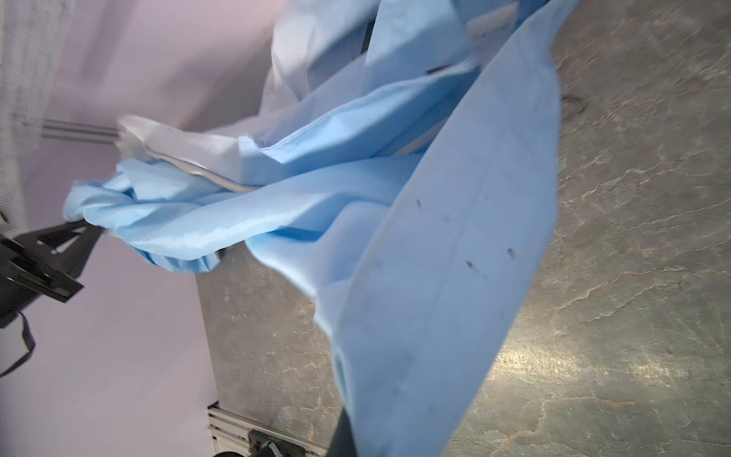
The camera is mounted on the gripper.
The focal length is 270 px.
Find the depth of pixel (190, 320). -> 79.6 centimetres
From the camera's point of view, is pixel (101, 385) more than 27 centimetres away? Return a boolean. -> true
Tell me the distance from the camera to pixel (529, 382). -> 29.7 centimetres
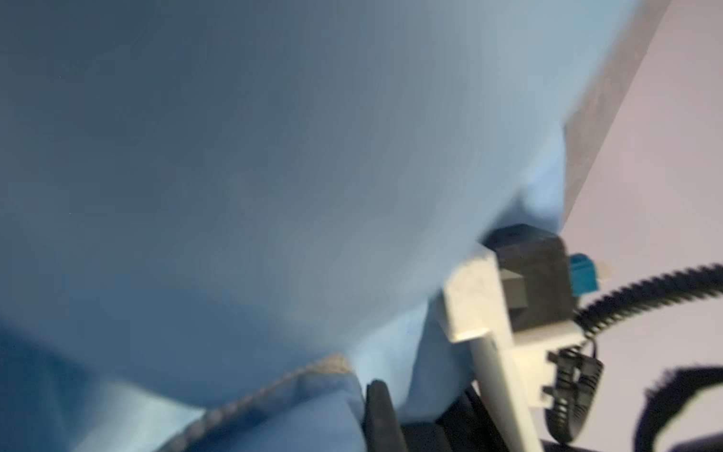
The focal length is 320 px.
Find the depth of pixel (677, 85). -> 48.6 centimetres
From the camera's point of view, is pixel (566, 397) more than 6 centimetres away? Return a boolean. -> true
Tell me the distance from the camera to pixel (590, 190). -> 54.5 centimetres
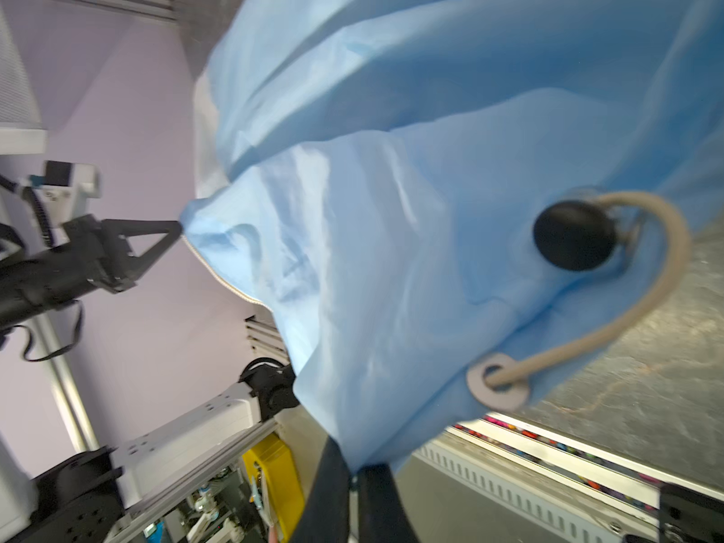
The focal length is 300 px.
Find the depth of pixel (14, 373). -> 53.1 centimetres
From the camera's point of view, is pixel (133, 49) more than 50 centimetres away? Return a boolean. -> true
Tell me the distance from the camera to pixel (135, 307). -> 66.1 centimetres
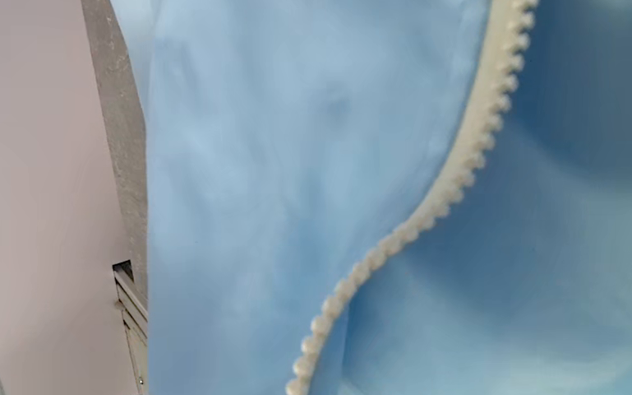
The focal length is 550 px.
Find the depth of pixel (39, 9). -> 51.0 centimetres
From the camera's point of view, is pixel (76, 190) more than 100 centimetres away? Return a boolean. -> false
Tell me the distance from the camera to pixel (24, 253). -> 56.4 centimetres
